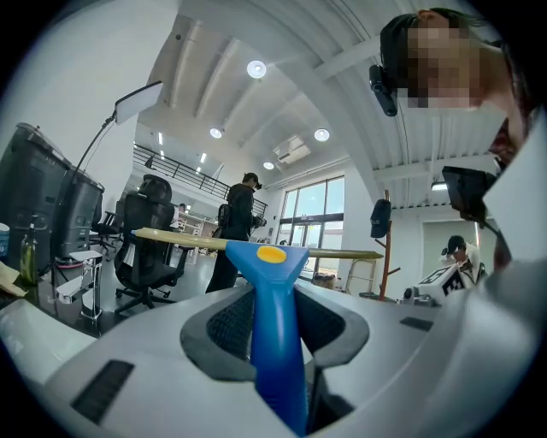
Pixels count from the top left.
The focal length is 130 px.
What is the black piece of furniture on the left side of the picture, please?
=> An office chair.
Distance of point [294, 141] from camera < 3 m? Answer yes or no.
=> No
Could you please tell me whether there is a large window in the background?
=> Yes, there is.
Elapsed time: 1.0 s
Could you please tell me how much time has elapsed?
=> 1.0 s
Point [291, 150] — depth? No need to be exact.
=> 4.8 m
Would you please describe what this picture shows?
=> A wide-angle view from a gripper holding a blue-handled tool with a yellow oval on it, in a bright, high-ceilinged room with office chairs and several people.
